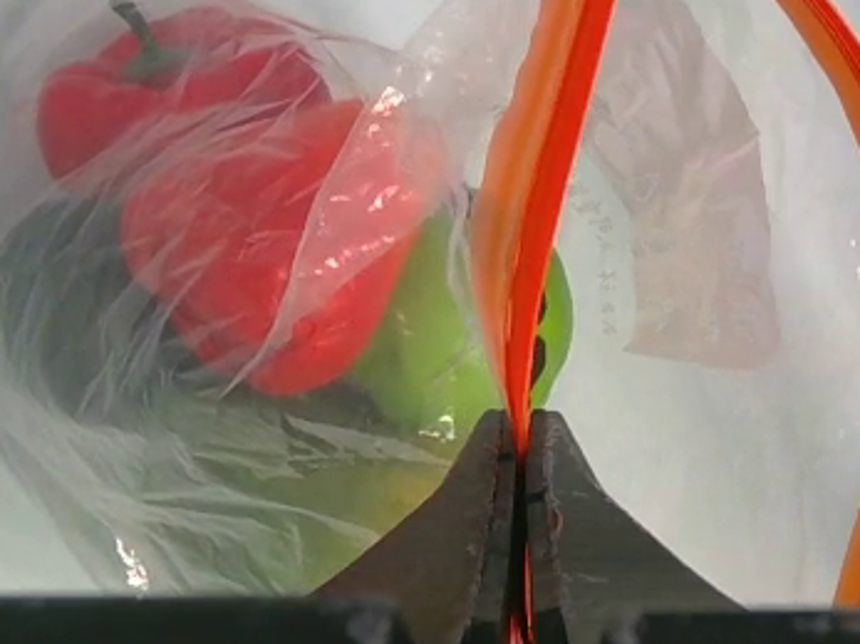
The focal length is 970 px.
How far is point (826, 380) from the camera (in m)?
0.527
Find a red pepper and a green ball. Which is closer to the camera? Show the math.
Red pepper: at (112, 110), depth ≈ 30.0 cm
Green ball: at (420, 370), depth ≈ 27.1 cm
Comparison: 27.1 < 30.0
Closer: green ball
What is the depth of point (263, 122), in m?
0.298
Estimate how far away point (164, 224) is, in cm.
27.9
